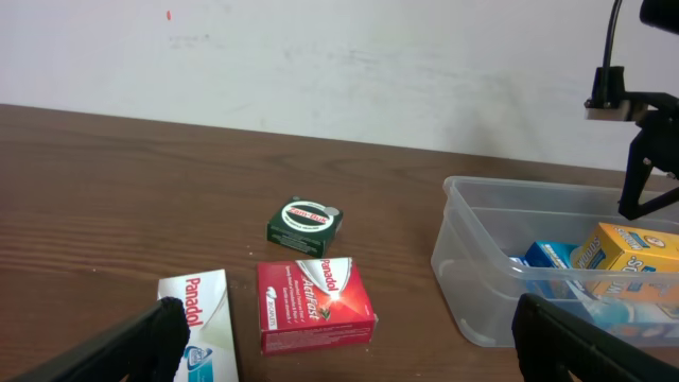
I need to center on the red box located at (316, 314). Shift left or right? It's left for the red box located at (316, 314).
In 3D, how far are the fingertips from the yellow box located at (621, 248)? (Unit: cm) Around 32.0 cm to the yellow box located at (621, 248).
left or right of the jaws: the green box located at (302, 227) Going by the photo, left.
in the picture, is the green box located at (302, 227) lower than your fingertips No.
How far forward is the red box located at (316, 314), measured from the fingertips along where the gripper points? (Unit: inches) 4.8 in along the approach axis.
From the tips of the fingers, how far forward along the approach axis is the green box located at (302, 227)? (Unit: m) About 0.233 m.
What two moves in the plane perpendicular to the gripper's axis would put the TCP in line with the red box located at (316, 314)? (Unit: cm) Aligning the claw with the red box located at (316, 314) in the gripper frame takes 1.9 cm left and 12.6 cm down.
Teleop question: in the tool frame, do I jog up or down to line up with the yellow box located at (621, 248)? In gripper coordinates, pointing straight at the yellow box located at (621, 248) requires the gripper to move down.
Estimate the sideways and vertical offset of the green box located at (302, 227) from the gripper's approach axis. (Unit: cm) The alignment correction needed for the green box located at (302, 227) in the tool frame is 4.1 cm left and 11.7 cm down.
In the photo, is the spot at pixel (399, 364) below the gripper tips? Yes.
